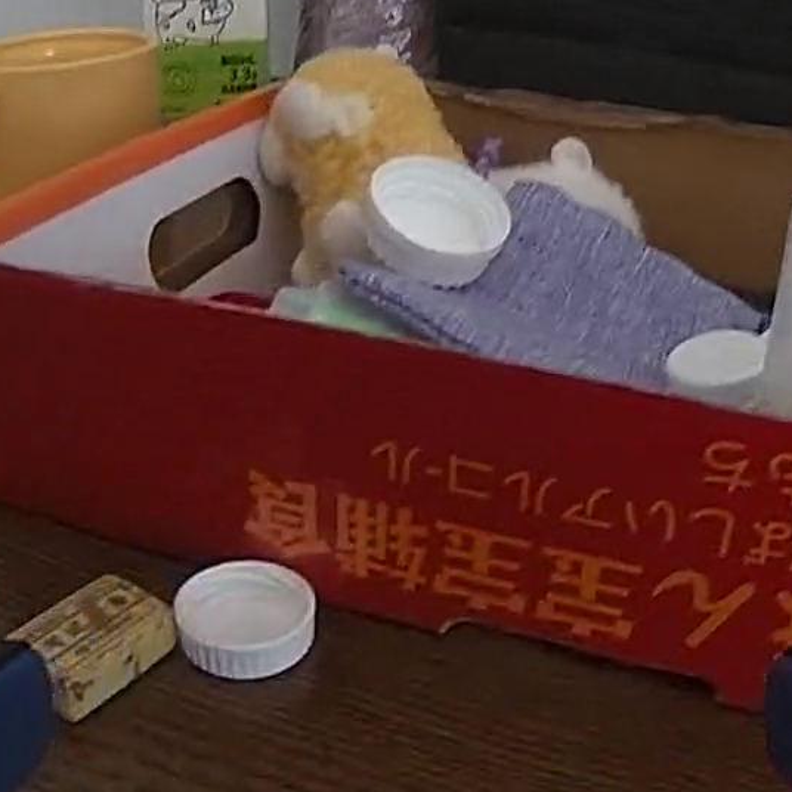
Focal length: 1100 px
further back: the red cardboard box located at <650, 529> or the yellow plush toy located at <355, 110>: the yellow plush toy
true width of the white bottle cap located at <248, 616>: 3 cm
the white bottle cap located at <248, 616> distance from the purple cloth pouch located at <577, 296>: 15 cm
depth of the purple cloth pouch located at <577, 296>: 32 cm
